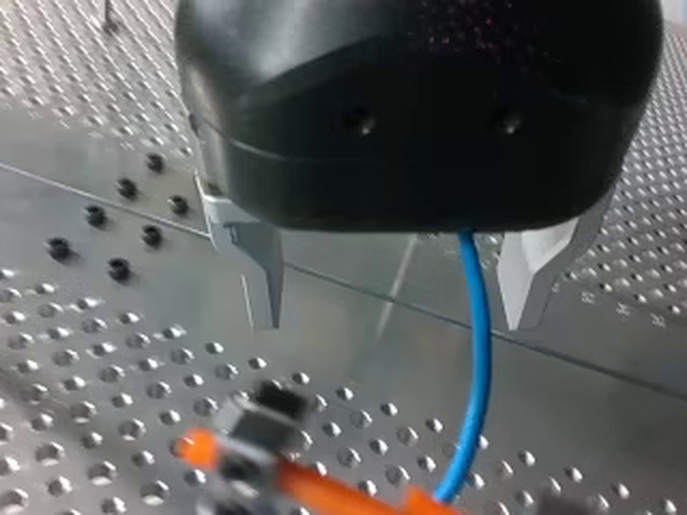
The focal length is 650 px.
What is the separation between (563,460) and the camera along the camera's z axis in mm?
265

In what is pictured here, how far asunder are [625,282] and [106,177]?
301mm

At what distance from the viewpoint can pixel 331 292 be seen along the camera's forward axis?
12.41 inches

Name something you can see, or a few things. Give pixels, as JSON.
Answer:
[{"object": "blue cable", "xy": [477, 355]}]

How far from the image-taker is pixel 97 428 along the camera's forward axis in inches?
9.07

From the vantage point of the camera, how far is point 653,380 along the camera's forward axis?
12.37 inches

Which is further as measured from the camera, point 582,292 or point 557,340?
point 582,292

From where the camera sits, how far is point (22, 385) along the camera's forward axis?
241 mm

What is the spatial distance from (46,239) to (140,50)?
0.232 m

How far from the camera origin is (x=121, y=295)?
0.958ft

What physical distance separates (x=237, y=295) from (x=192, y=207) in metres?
0.074

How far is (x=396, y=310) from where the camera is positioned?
31.4 centimetres

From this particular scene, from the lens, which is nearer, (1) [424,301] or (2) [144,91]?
(1) [424,301]

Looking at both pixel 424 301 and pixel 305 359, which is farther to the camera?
pixel 424 301

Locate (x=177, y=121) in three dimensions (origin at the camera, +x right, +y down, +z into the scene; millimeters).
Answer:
(-107, -88, 423)

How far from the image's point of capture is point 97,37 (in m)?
0.494

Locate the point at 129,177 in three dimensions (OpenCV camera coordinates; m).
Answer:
(-0.119, -0.045, 0.365)

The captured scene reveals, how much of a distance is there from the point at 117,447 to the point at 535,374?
0.184 m
